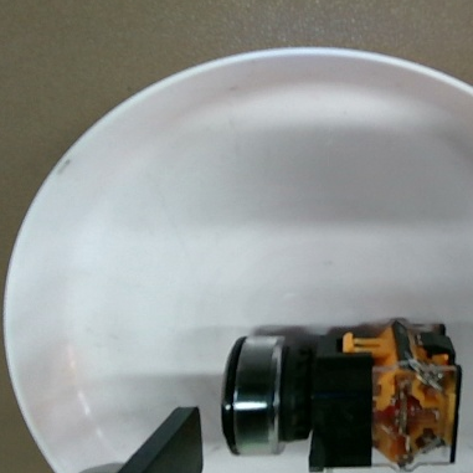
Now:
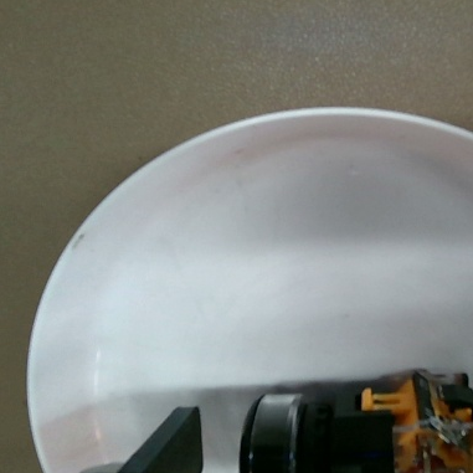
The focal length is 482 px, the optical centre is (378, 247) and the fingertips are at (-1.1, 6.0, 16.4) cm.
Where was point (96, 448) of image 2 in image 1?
[71, 381]
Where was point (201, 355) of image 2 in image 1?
[184, 294]
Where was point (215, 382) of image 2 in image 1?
[197, 323]
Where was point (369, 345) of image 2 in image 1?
[350, 292]
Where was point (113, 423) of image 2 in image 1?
[89, 357]
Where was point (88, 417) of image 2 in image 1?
[64, 350]
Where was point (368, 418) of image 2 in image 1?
[349, 360]
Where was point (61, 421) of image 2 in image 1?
[37, 354]
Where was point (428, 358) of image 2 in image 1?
[408, 306]
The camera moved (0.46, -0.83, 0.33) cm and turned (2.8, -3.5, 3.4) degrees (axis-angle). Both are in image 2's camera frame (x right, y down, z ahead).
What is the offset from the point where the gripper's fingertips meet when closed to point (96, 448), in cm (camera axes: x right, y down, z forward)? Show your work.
Same point in image 1: (71, 381)
Lens distortion: small
Without the rotation = (71, 381) rotated by (-2.8, 3.5, -3.4) degrees = (115, 418)
Parallax in y = 418 - 448 = -30 px
Pixels from centre = 418 - 247 = 171 px
Depth = (focal length * move down - pixels from centre * move ahead) / parallax = (482 * (-0.83) - 171 * 0.33) / (-30) = (-400.06 - 56.43) / (-30) = -456.49 / (-30) = 15.2 cm
Right of the camera = (x - centre x) * depth / focal length = (96 - 378) * 15.2 / 482 = -8.9 cm
Down from the camera = (y - centre y) * depth / focal length = (448 - 247) * 15.2 / 482 = 6.3 cm
Offset = (right, down, depth) - fingertips = (-8.9, 6.3, 15.2) - (-1.1, 6.0, 16.4) = (-7.8, 0.3, -1.2) cm
If I closed now, would that point be between the fingertips? no
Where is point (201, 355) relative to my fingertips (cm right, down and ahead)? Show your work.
Same point in image 1: (184, 294)
Lens distortion: small
Without the rotation = (184, 294) rotated by (-2.8, 3.5, -3.4) degrees = (220, 327)
Parallax in y = 327 - 355 = -28 px
Pixels from centre = 327 - 247 = 80 px
Depth = (focal length * move down - pixels from centre * move ahead) / parallax = (482 * (-0.83) - 80 * 0.33) / (-28) = (-400.06 - 26.4) / (-28) = -426.46 / (-28) = 15.2 cm
Right of the camera = (x - centre x) * depth / focal length = (201 - 378) * 15.2 / 482 = -5.6 cm
Down from the camera = (y - centre y) * depth / focal length = (355 - 247) * 15.2 / 482 = 3.4 cm
Offset = (right, down, depth) - fingertips = (-5.6, 3.4, 15.2) - (-1.1, 6.0, 16.4) = (-4.5, -2.6, -1.2) cm
If I closed now, would that point be between the fingertips? no
